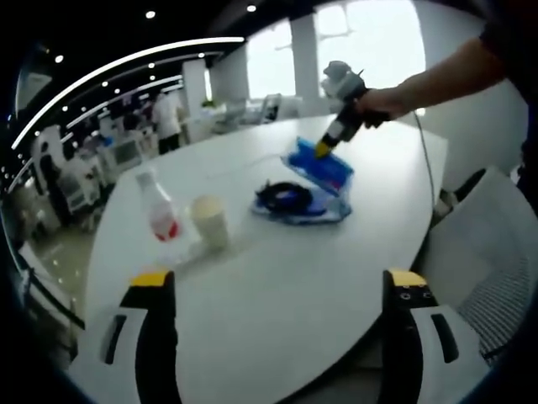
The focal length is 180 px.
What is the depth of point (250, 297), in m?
0.225
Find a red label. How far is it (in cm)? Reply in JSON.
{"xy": [171, 229], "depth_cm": 23.4}
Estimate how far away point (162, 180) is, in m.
0.582
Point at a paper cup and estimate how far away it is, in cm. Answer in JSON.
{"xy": [210, 224], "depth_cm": 26.2}
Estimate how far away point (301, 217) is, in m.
0.351
